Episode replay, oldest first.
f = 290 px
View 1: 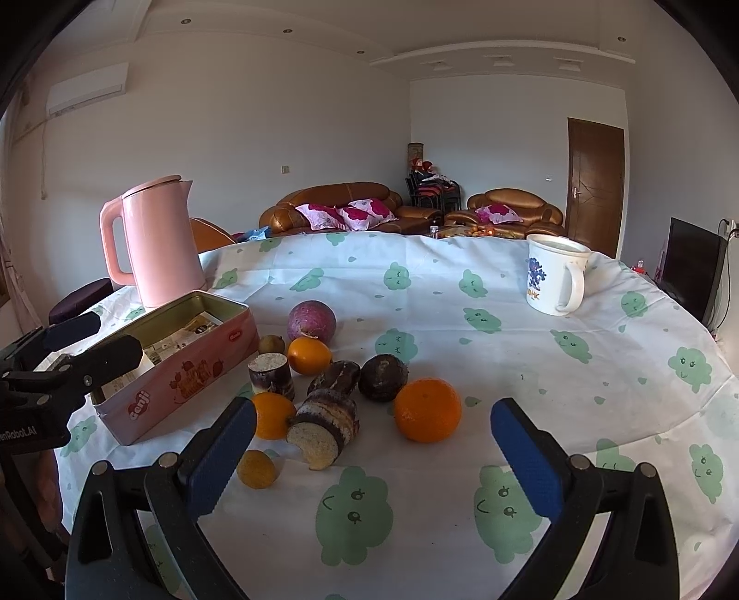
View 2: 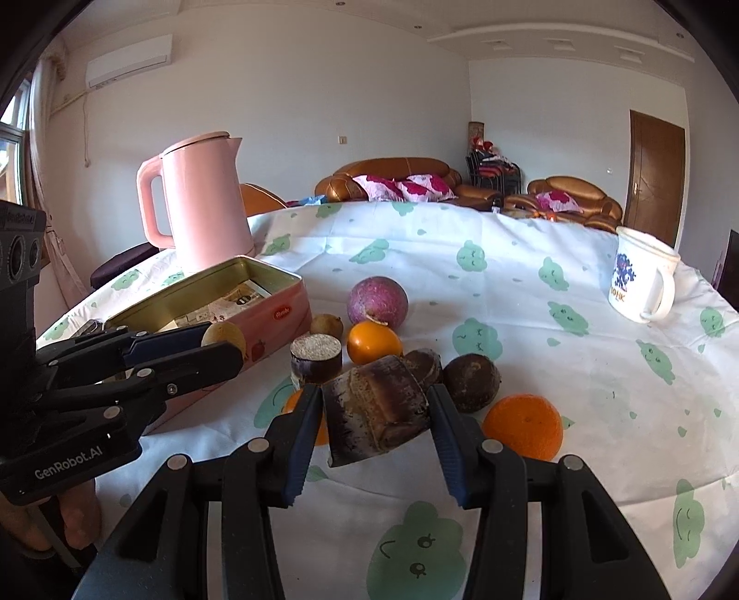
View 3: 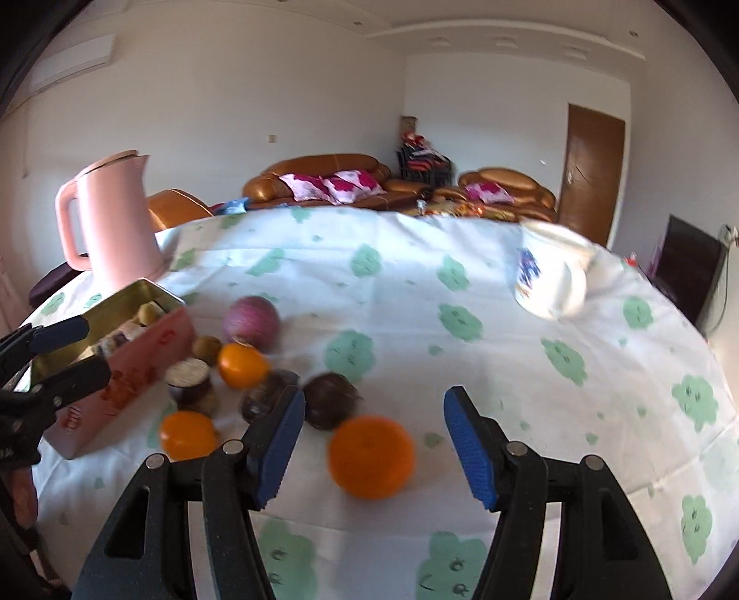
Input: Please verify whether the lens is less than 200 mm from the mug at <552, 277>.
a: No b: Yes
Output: a
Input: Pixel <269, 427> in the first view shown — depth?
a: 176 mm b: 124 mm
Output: a
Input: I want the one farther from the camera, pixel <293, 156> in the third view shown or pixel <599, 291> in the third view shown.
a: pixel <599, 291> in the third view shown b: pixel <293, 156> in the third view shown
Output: b
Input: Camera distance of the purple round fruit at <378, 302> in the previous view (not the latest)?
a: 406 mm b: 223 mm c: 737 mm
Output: b
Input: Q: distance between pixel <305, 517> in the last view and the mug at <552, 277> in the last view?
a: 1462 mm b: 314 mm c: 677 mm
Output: b
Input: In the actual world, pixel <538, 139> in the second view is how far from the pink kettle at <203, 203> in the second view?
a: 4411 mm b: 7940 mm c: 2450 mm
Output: a
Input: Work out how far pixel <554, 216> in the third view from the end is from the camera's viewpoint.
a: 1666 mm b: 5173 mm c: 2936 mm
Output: c
